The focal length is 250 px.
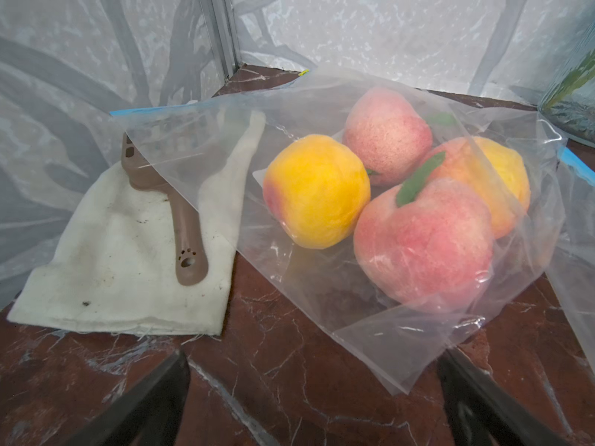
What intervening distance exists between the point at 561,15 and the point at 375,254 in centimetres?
39.6

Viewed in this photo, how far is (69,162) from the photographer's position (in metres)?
0.253

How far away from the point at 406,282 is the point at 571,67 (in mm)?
349

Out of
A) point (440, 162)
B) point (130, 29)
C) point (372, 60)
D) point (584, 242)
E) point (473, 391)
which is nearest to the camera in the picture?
point (473, 391)

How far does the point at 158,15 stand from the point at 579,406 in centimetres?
49.4

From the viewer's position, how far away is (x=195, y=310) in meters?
0.169

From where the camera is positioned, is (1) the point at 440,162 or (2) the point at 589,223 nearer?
(1) the point at 440,162

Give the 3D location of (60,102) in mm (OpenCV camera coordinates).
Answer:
(-210, -101, 237)

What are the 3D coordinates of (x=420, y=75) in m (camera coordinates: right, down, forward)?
(0.187, -0.210, 0.366)

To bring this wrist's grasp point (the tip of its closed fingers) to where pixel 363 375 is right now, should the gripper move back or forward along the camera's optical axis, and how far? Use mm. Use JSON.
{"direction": "forward", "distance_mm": 51}

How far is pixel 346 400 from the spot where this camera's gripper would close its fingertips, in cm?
6.6

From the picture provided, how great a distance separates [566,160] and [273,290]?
0.328 m

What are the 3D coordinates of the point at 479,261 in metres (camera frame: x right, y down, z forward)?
(0.087, 0.017, 0.113)

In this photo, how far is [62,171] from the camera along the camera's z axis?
0.249 m

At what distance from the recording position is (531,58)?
0.312 meters

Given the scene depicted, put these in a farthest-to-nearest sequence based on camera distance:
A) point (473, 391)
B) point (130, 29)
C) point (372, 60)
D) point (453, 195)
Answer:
point (372, 60)
point (130, 29)
point (453, 195)
point (473, 391)

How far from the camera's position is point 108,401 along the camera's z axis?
0.484ft

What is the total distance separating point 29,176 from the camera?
0.228 meters

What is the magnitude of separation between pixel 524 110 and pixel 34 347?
1.727ft

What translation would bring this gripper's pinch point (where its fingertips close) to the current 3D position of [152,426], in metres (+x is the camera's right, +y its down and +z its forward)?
(-0.052, 0.011, -0.012)

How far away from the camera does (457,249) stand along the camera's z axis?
0.370 feet

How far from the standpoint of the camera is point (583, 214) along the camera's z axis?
0.206 meters

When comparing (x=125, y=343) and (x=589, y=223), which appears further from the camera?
(x=589, y=223)

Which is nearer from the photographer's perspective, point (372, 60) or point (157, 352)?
point (157, 352)

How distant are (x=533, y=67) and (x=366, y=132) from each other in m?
0.324

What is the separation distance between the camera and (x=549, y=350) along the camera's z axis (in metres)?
0.147

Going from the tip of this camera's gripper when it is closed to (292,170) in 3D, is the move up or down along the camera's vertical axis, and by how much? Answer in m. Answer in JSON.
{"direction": "up", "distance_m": 0.082}
